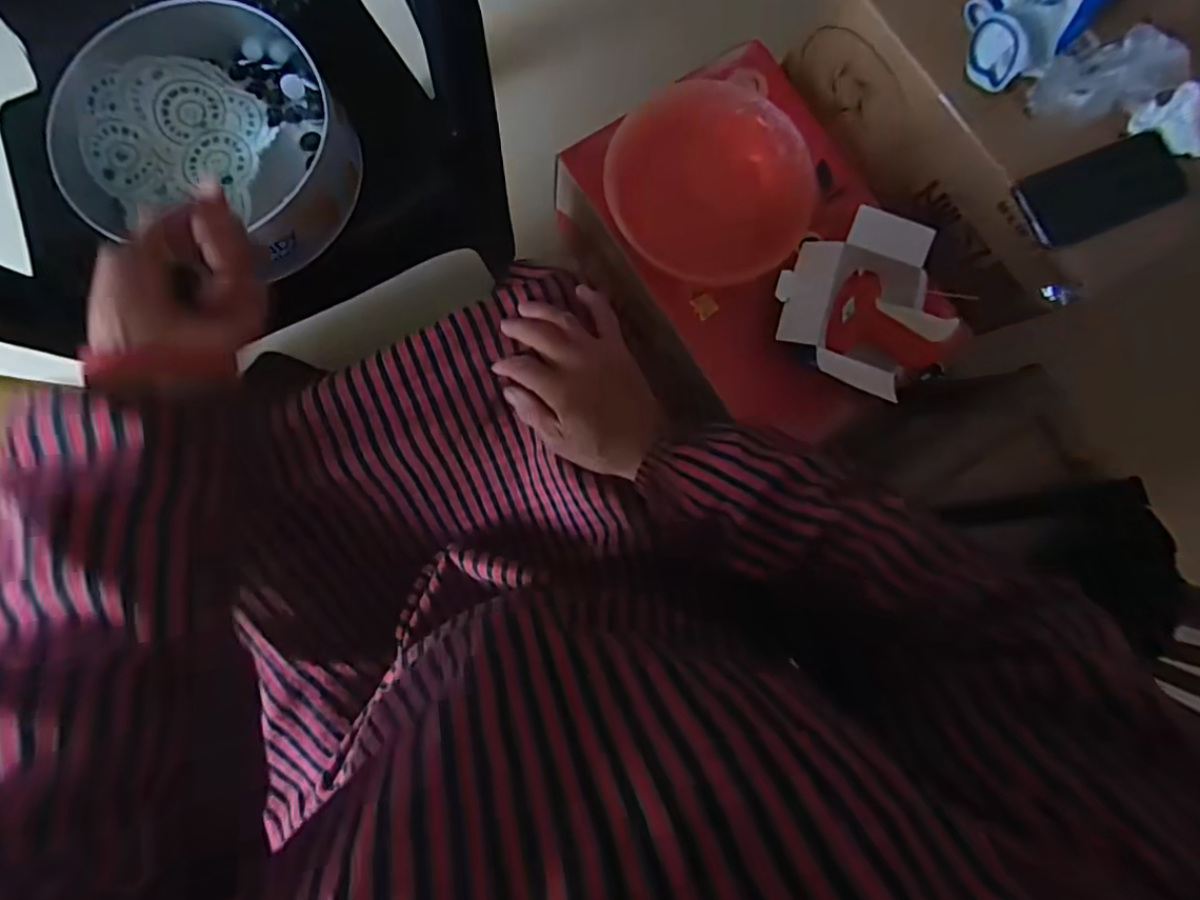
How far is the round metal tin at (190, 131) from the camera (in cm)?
51.1
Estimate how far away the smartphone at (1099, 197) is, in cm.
66.1
